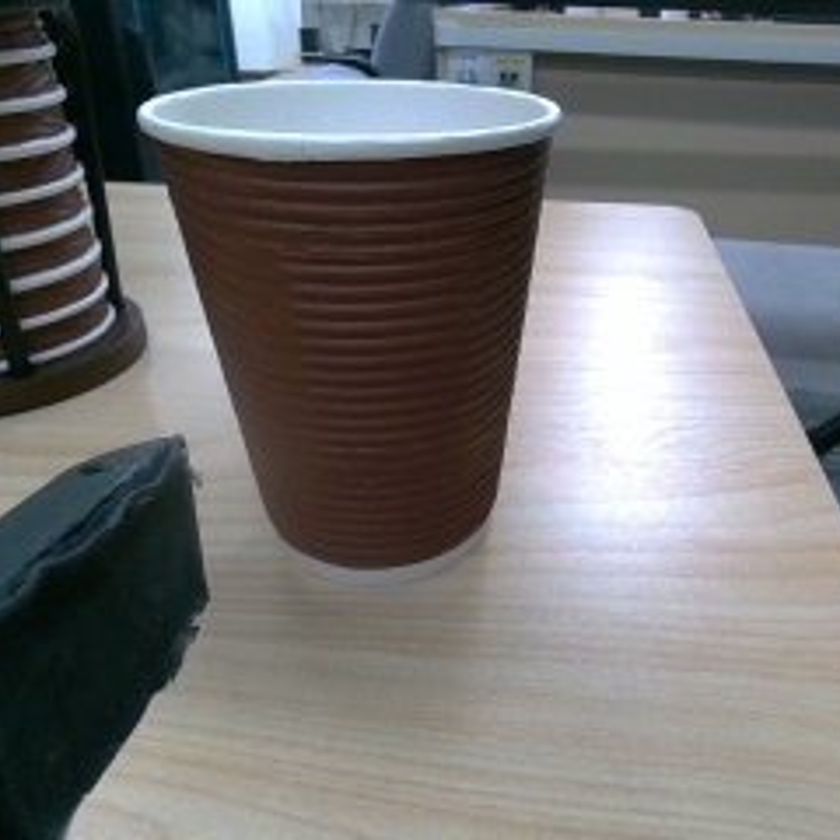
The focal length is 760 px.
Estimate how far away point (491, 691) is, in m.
0.163
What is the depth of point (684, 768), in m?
0.148
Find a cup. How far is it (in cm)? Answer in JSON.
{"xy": [351, 316], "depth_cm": 14.8}
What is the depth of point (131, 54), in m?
1.529
